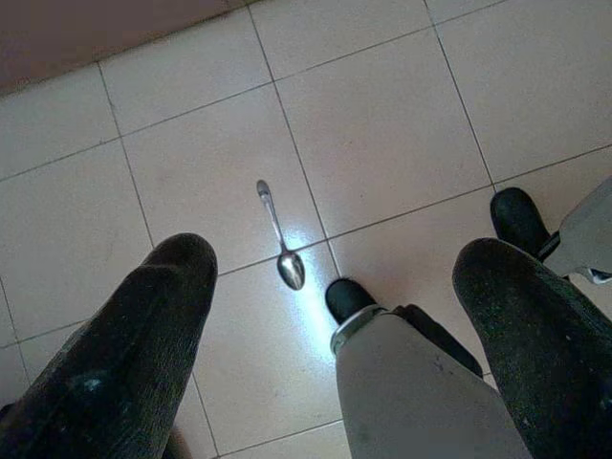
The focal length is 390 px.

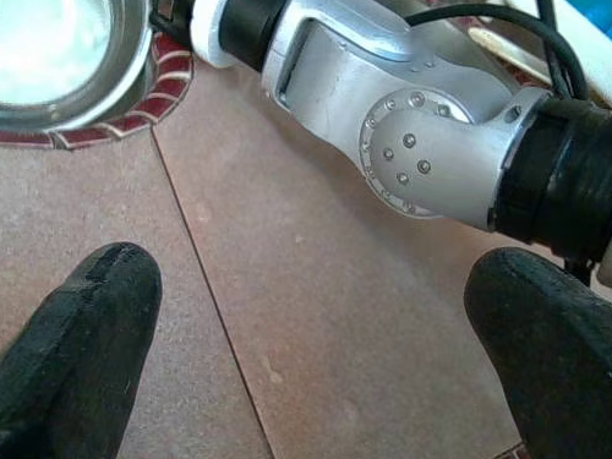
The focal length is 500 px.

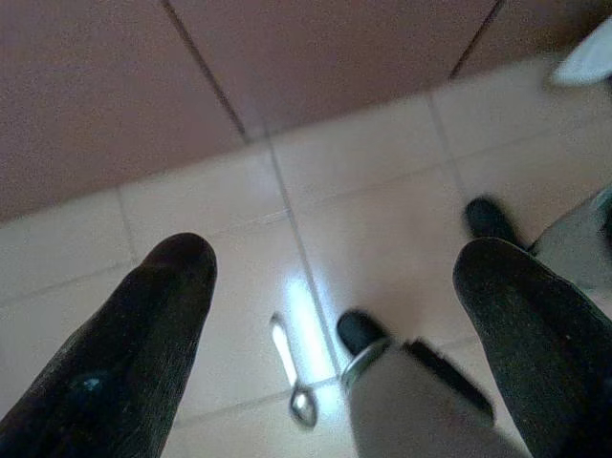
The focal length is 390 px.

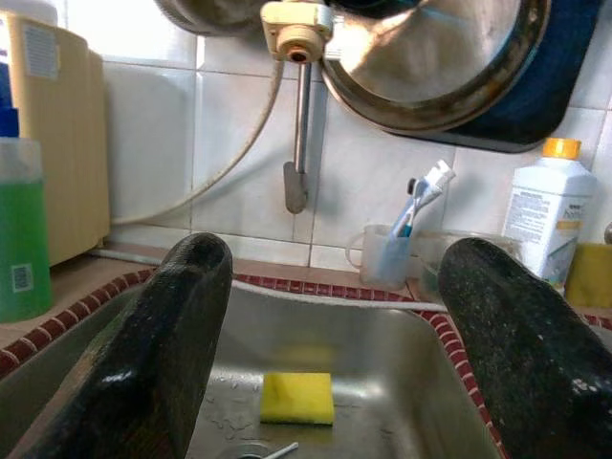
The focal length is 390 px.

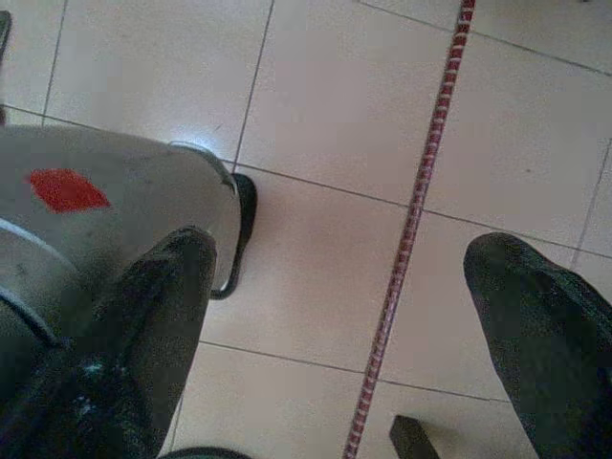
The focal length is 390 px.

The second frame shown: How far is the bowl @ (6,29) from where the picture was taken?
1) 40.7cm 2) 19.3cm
2)
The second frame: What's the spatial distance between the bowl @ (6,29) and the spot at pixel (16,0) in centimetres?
1.2cm.
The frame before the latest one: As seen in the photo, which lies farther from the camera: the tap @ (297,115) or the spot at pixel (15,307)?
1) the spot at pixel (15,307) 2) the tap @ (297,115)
2)
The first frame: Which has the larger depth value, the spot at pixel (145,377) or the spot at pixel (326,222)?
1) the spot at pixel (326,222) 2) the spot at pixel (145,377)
1)
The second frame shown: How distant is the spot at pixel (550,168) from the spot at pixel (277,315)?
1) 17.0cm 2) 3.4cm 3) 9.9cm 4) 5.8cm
3)
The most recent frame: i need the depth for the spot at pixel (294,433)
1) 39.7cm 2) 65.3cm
2)
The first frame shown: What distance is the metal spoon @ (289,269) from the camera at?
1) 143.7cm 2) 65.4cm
2)
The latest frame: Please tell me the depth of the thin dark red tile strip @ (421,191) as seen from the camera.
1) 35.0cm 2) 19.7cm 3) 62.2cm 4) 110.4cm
3)
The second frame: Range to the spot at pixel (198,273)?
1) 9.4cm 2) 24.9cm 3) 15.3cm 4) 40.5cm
3)
